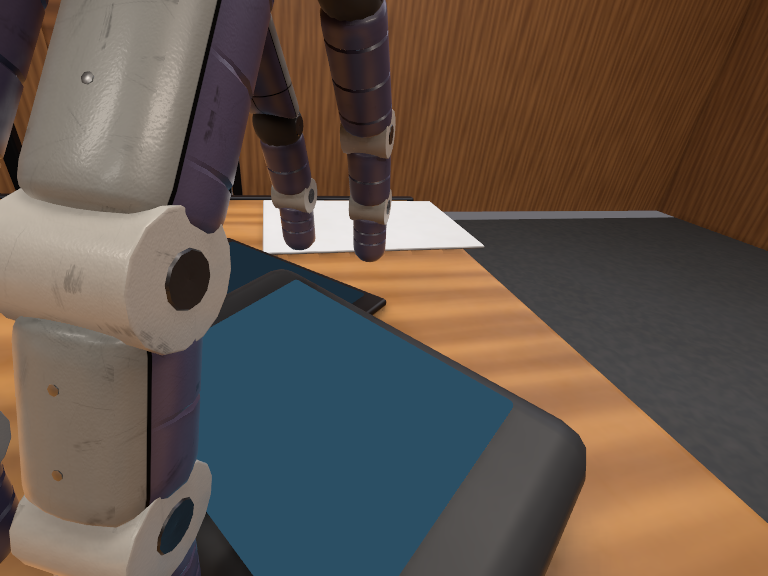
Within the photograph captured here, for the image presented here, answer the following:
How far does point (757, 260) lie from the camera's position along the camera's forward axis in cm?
275.0

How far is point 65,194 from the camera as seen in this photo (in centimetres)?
5.8

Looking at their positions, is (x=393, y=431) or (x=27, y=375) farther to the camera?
(x=393, y=431)

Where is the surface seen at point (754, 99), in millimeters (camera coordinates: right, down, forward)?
(2947, -1499, 2987)

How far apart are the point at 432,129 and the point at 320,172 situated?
88.7 centimetres

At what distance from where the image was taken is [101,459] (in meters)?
0.064

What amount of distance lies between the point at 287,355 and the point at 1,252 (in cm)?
13.5

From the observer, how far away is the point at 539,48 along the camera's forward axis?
106.45 inches

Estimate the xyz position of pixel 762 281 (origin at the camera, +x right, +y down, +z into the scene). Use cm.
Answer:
(242.8, -4.2, 240.9)

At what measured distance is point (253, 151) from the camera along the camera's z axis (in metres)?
2.524

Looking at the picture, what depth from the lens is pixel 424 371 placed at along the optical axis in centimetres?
17.7

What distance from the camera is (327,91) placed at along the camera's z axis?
2469 mm

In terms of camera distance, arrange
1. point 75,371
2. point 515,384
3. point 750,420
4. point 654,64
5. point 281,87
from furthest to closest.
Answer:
point 654,64 → point 750,420 → point 515,384 → point 281,87 → point 75,371

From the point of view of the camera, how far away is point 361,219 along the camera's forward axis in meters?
0.269

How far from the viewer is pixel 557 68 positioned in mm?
2811

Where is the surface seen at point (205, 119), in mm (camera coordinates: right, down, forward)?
(-31, -29, 66)

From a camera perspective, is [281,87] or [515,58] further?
[515,58]

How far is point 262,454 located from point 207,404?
1.51 inches

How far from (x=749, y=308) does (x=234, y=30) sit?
9.337 ft

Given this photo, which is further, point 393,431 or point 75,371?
point 393,431

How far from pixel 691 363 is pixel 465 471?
1915 millimetres

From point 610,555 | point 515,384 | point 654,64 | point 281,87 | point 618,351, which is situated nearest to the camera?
point 610,555

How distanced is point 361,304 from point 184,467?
0.257 meters
